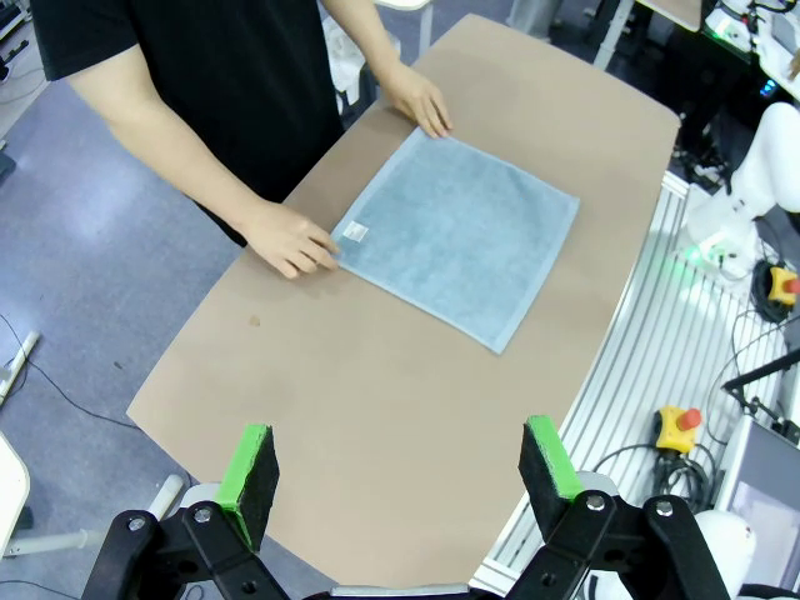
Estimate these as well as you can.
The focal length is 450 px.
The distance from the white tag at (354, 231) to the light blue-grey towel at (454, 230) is 17.2 cm.
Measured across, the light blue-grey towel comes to 35.1 cm.
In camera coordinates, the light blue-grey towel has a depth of 76.9 cm.
